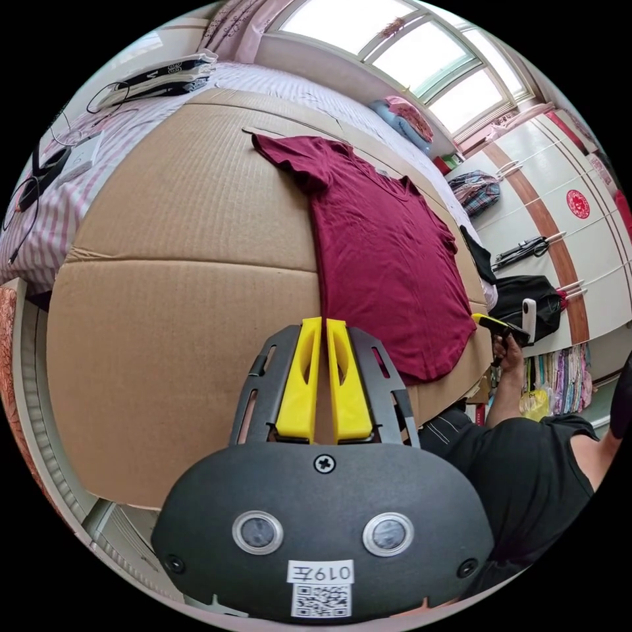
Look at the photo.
The spot at (357,272) to the spot at (418,222), how far, in mm? Roughly is fine. Leave out the unit.
Answer:
390
Q: distance between the spot at (399,462) and the big cardboard sheet seen at (184,263), in mm? Roughly is fine. Leave out the unit.
Answer:
245
Which has more distance from the camera: the spot at (182,455) or the spot at (297,157)?
Answer:
spot at (297,157)
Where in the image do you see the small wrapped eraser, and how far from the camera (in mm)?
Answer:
Small wrapped eraser not visible
Give a pixel on the maroon t-shirt, and its distance along the optical axis in mm.
Answer:
(382,250), 343 mm
